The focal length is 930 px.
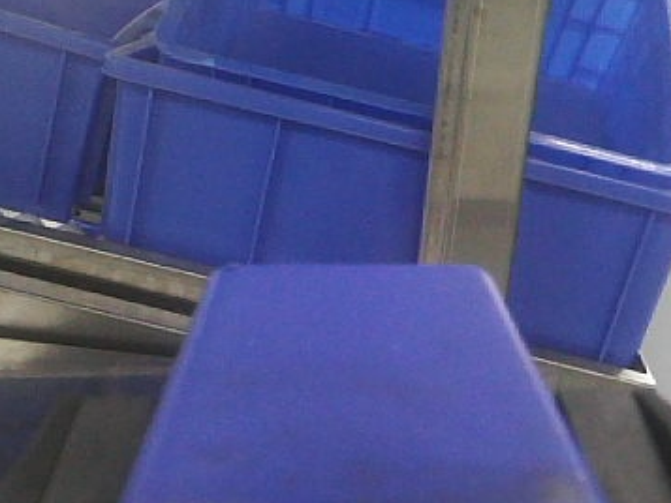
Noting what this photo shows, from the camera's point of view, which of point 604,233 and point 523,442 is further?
point 604,233

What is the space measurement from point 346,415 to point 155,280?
0.643 meters

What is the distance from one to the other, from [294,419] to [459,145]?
0.573 meters

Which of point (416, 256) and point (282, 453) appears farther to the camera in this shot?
point (416, 256)

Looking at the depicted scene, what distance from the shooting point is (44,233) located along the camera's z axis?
28.43 inches

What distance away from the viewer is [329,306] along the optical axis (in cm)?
11.0

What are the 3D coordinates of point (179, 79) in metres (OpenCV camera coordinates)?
(-0.117, -0.129, 0.694)

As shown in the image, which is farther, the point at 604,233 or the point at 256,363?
the point at 604,233

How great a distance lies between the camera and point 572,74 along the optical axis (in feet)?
3.215

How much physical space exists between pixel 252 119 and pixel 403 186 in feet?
0.417

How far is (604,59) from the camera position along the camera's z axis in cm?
95.5

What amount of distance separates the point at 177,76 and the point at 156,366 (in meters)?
0.215

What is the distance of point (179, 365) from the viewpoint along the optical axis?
0.317ft

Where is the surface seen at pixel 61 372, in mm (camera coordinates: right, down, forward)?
(-185, 81, 638)

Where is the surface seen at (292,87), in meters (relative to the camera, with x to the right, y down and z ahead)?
(-0.033, -0.125, 0.703)

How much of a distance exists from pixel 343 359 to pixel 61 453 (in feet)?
0.099

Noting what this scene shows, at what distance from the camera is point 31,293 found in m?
0.688

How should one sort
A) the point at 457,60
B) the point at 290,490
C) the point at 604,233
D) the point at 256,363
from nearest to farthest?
the point at 290,490, the point at 256,363, the point at 457,60, the point at 604,233

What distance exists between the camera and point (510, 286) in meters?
0.673

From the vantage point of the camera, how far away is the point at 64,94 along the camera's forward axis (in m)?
0.736

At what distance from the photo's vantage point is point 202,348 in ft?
0.324

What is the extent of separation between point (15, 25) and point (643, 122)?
1.767 ft

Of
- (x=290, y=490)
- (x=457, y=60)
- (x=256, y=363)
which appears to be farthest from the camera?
(x=457, y=60)
